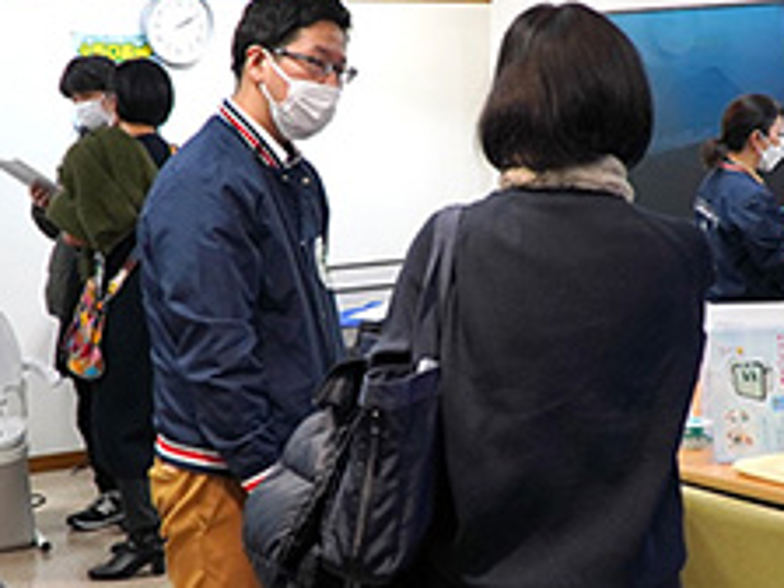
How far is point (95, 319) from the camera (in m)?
5.110
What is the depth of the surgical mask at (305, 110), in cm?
298.0
